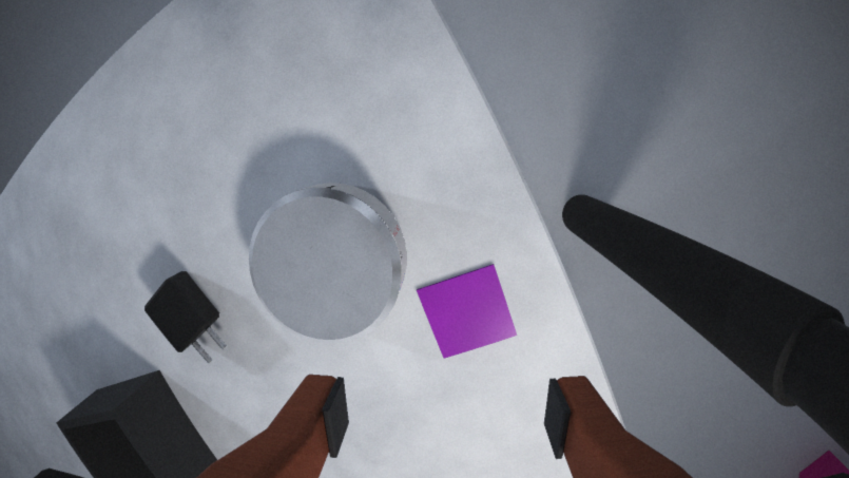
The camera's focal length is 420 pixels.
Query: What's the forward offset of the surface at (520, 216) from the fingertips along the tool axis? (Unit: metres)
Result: 0.136 metres
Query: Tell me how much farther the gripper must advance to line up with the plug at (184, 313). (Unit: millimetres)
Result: 115 millimetres
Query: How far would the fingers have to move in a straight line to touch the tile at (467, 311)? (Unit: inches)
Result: 5.5 inches
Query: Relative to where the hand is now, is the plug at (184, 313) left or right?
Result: Left
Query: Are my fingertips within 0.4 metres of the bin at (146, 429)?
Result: Yes
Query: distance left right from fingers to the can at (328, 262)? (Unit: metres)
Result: Left by 0.060 metres
